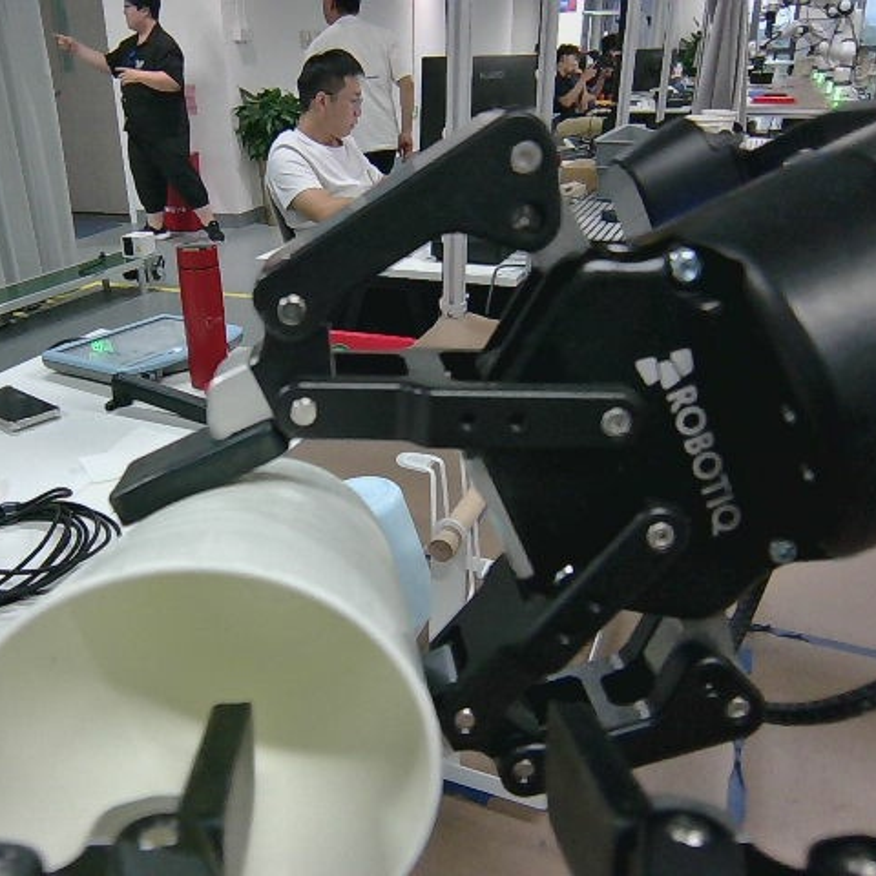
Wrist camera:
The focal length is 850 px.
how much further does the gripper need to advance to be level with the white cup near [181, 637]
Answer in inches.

0.5

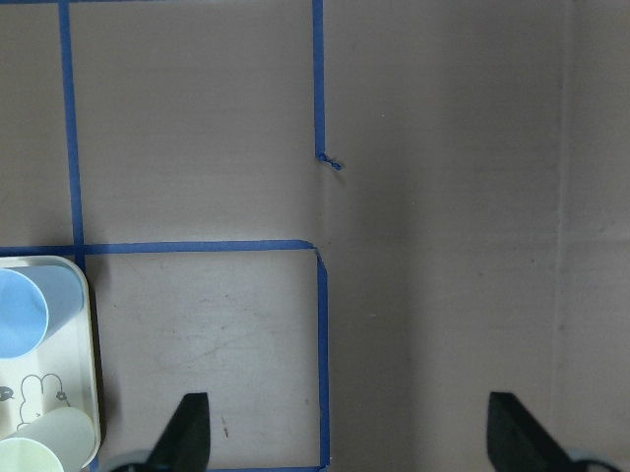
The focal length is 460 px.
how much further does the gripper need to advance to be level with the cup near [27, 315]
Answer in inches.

10.7

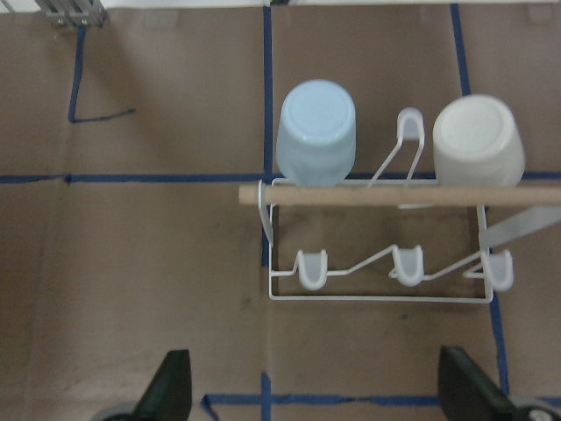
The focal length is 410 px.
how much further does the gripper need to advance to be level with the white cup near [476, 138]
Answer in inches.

6.4

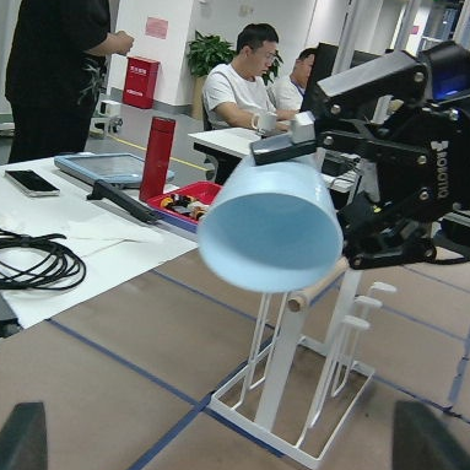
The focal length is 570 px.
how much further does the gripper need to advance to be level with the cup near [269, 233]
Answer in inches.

9.0

